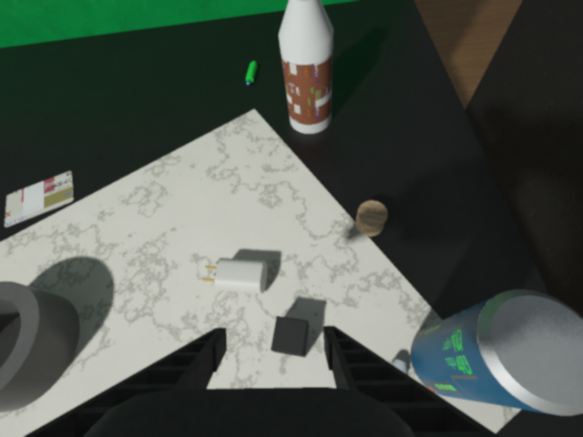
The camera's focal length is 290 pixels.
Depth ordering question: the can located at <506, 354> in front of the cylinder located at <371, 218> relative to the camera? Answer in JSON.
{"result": true}
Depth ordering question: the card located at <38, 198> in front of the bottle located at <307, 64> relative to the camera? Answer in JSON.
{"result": false}
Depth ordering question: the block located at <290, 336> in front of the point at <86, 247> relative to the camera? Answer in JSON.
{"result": true}
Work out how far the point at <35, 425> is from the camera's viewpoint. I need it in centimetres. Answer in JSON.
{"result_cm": 25.6}
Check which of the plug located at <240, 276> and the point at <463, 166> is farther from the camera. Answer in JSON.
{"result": "point at <463, 166>"}
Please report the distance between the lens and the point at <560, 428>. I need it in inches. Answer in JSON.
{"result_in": 8.7}
